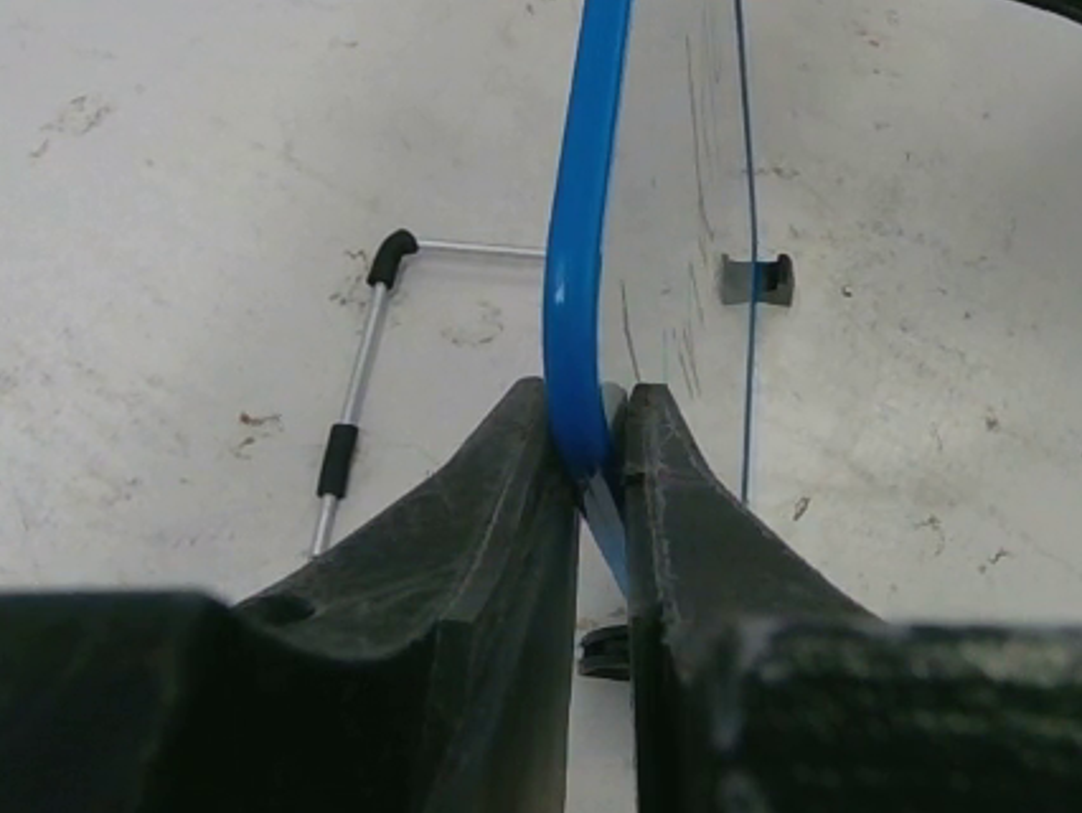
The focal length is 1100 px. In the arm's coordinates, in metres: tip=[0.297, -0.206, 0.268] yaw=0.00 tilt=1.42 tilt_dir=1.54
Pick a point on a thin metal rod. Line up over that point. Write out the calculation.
Thin metal rod: at (356, 395)
Spot straight below the gripper: (477, 714)
Error right in the image ≈ -0.054 m
Error up in the image ≈ 0.111 m
Image right, in the arm's axes = (cos(yaw), sin(yaw)) = (cos(0.00), sin(0.00)) = (1.000, 0.000)
Image up, in the arm's axes = (-sin(yaw), cos(yaw)) = (0.000, 1.000)
Move = error right * image right + error up * image up = -0.054 * (1.000, 0.000) + 0.111 * (0.000, 1.000) = (-0.054, 0.111) m
New position = tip + move = (0.297, -0.206) + (-0.054, 0.111) = (0.243, -0.095) m
Length of the move = sqrt((-0.054)^2 + 0.111^2) = 0.123 m
Lined up before moving (within 0.02 m)? 0.123 >= 0.02, so no
